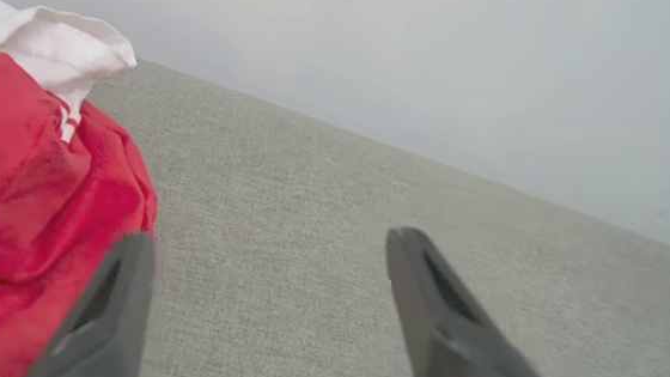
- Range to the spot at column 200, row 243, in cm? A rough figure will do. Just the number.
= 30
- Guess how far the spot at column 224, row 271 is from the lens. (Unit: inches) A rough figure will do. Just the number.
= 11
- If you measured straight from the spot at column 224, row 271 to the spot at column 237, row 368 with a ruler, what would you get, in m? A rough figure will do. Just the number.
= 0.05
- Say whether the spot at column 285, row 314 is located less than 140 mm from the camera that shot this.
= no
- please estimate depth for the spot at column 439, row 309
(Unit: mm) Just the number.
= 88
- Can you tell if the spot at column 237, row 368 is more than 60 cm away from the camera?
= no
